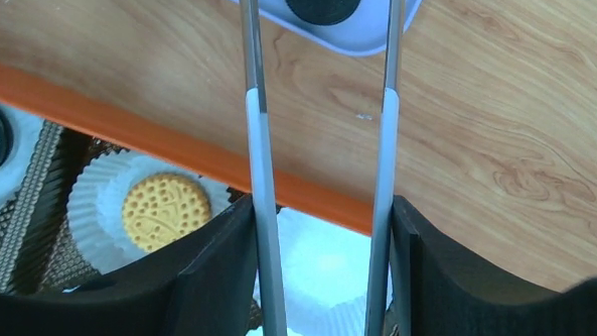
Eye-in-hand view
> Swinging the camera right or left would put the golden cookie seen at (165,205) farther from the centre of view. Which is it?
A. right
B. left
A
> If the gripper must avoid moving toward the golden cookie seen at (165,205), should it shift right or left in the camera image?
A. left
B. right
B
